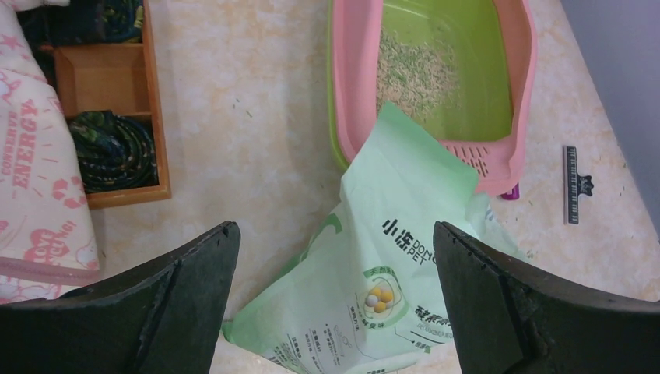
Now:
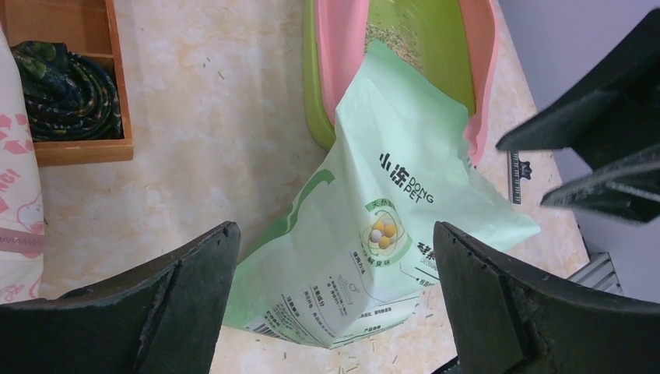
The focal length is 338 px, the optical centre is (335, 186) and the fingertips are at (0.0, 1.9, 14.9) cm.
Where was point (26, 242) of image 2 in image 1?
[79, 277]
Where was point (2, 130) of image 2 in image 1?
[61, 191]
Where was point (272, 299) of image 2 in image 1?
[279, 337]
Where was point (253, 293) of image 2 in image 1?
[264, 328]
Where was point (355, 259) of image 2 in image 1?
[351, 313]
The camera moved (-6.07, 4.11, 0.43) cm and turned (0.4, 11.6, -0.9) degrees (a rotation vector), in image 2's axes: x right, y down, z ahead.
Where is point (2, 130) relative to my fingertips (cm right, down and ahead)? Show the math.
Match in image 1: (61, 191)
Lens distortion: small
With the camera's turn undone = (61, 191) rotated by (-0.4, -11.6, 0.9) degrees = (-77, 189)
Parallax in x = -77 - 2 = -79 px
Pixels from centre = -77 - 335 = -412 px
Depth = (focal length * move right - pixels from centre * move ahead) / parallax = (338 * (-6.07) - (-412) * 0.43) / (-79) = (-2051.66 - (-177.16)) / (-79) = -1874.5 / (-79) = 23.7 cm
Right of the camera ≈ -23.7 cm
Down from the camera ≈ -4.0 cm
From the fingertips = (right, down, depth) - fingertips = (-23.7, -4.0, 23.7) - (0.0, 1.9, 14.9) = (-23.7, -5.9, 8.8) cm
Between the fingers? no
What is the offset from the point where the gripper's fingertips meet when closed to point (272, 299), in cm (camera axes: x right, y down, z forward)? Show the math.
Match in image 1: (279, 337)
Lens distortion: small
With the camera's turn undone = (279, 337) rotated by (-0.4, -11.6, 0.9) degrees = (202, 347)
Parallax in x = 202 - 272 = -70 px
Pixels from centre = 202 - 335 = -133 px
Depth = (focal length * move right - pixels from centre * move ahead) / parallax = (338 * (-6.07) - (-133) * 0.43) / (-70) = (-2051.66 - (-57.19)) / (-70) = -1994.47 / (-70) = 28.5 cm
Right of the camera = (x - centre x) * depth / focal length = (272 - 335) * 28.5 / 338 = -5.3 cm
Down from the camera = (y - centre y) * depth / focal length = (299 - 186) * 28.5 / 338 = 9.5 cm
From the fingertips = (right, down, depth) - fingertips = (-5.3, 9.5, 28.5) - (0.0, 1.9, 14.9) = (-5.3, 7.6, 13.6) cm
Between the fingers? no
